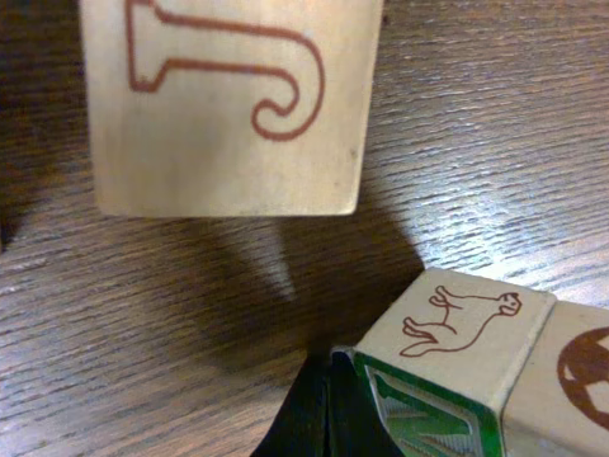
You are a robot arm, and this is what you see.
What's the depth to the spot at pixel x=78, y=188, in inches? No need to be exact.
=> roughly 3 in
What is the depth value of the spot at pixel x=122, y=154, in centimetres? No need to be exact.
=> roughly 4 cm
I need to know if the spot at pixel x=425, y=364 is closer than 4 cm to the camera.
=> no
